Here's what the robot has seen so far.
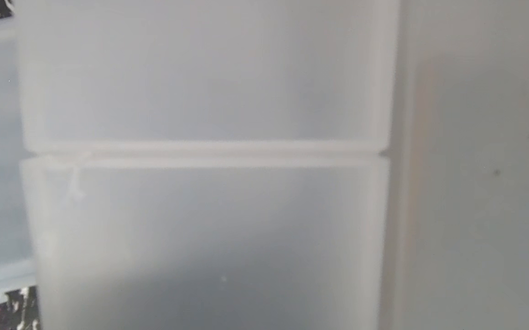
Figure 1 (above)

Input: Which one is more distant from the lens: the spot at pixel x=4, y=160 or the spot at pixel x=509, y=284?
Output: The spot at pixel x=509, y=284.
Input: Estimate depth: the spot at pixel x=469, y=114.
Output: 117 millimeters.
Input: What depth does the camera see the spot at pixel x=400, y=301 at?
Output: 108 millimeters.
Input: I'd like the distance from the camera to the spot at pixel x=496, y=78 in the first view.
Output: 120 millimeters.
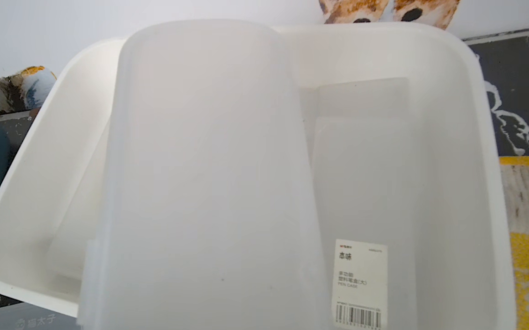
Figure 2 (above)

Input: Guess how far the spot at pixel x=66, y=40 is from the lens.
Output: 347 millimeters.
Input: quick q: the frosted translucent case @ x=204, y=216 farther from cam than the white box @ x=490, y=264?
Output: No.
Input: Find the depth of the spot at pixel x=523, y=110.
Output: 316 millimeters.
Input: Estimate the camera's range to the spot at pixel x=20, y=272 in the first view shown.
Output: 89 millimeters.
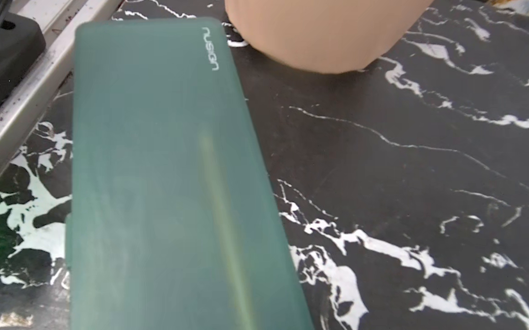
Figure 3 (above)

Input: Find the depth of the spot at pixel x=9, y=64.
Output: 130 millimeters.
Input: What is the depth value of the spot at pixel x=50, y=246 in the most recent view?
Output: 99 millimeters.
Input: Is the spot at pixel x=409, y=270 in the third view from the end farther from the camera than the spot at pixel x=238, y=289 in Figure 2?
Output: Yes.
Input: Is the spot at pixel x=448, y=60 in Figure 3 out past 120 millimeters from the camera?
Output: Yes.
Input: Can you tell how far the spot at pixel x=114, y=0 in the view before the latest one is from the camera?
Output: 322 millimeters.
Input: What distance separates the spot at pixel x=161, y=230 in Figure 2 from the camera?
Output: 87 millimeters.
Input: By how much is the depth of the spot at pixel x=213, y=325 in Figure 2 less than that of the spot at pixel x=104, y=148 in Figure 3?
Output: 21 millimeters.
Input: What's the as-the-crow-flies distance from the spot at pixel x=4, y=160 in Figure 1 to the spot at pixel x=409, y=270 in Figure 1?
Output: 139 millimeters.
